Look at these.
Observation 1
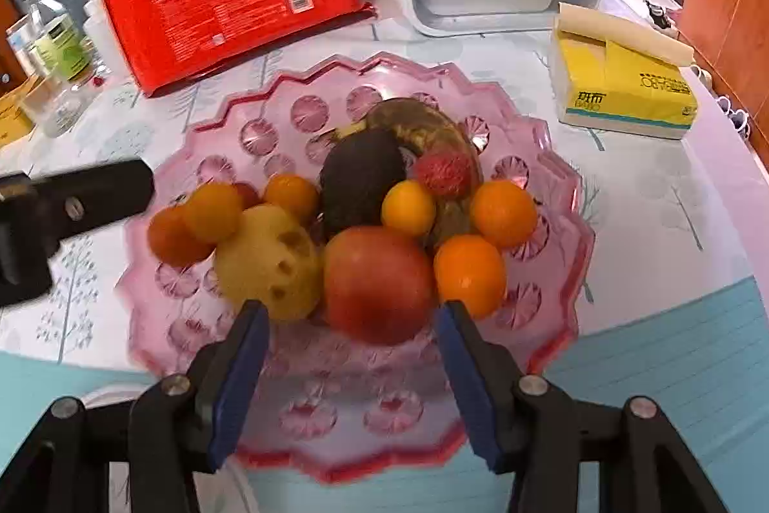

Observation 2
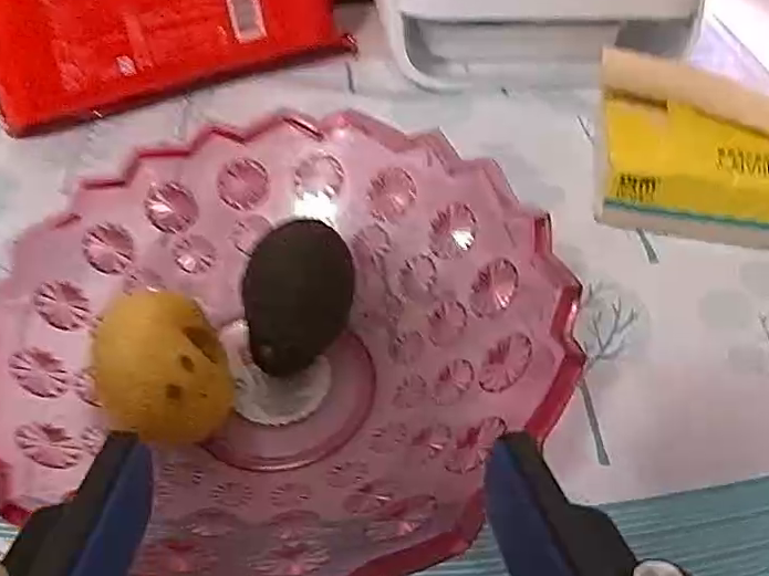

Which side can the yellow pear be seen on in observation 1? left
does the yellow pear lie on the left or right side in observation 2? left
